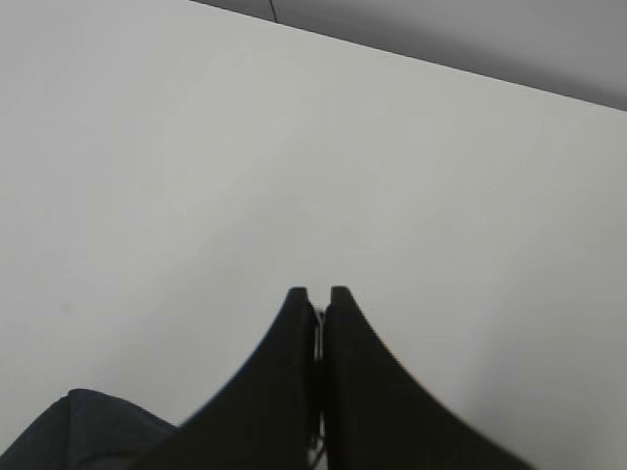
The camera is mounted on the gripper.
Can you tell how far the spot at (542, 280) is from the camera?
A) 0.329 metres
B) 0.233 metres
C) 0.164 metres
A) 0.329 metres
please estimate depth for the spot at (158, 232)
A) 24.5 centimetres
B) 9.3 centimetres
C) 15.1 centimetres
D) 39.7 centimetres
D) 39.7 centimetres
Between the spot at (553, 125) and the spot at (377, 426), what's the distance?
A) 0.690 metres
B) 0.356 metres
B) 0.356 metres
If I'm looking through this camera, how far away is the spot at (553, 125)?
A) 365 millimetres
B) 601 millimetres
A) 365 millimetres
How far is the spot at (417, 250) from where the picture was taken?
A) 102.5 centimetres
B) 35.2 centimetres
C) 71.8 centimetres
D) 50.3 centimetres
B) 35.2 centimetres
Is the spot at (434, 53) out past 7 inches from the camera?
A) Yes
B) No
A) Yes
